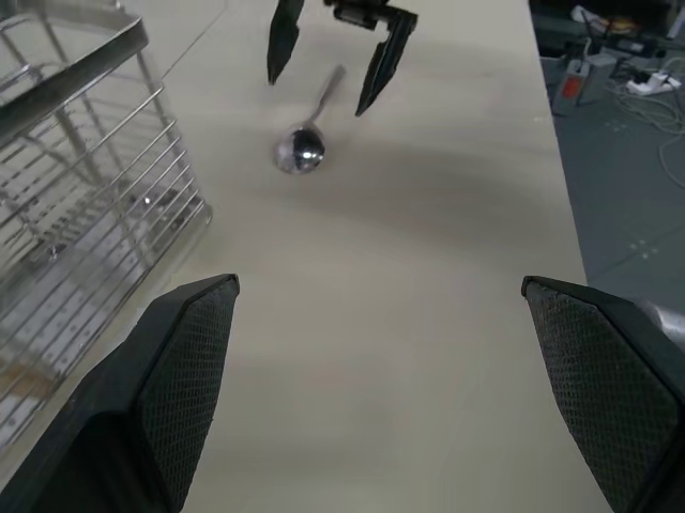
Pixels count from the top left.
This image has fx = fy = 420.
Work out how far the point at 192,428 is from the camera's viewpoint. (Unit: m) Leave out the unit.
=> 0.072
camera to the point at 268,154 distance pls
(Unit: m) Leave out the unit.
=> 0.342
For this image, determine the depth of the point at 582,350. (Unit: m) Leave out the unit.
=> 0.078
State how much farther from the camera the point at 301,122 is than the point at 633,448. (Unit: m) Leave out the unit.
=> 0.302
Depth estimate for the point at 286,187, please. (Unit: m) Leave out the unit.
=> 0.320
